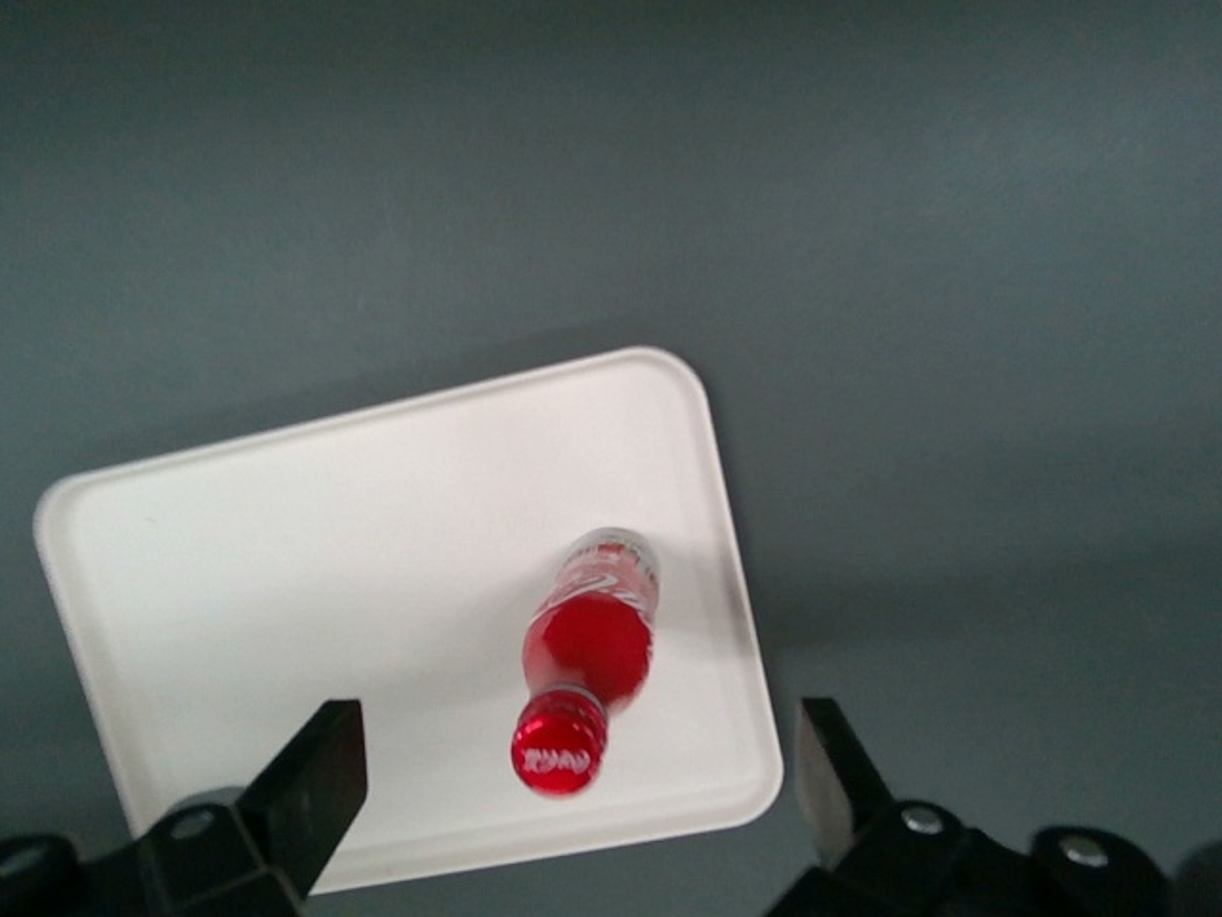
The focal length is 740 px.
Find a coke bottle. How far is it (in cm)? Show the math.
Pixel: (587, 648)
Endpoints: (524, 654), (647, 669)
Size in pixels = sqrt((647 - 524)^2 + (669 - 654)^2) = 124 px
Actual size ≈ 4.6 cm
Depth = focal length * actual size / size in pixels = 740 * 4.6 / 124 = 27.5 cm
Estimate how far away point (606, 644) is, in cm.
26.3
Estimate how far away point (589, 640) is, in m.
0.26
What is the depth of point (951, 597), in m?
0.40
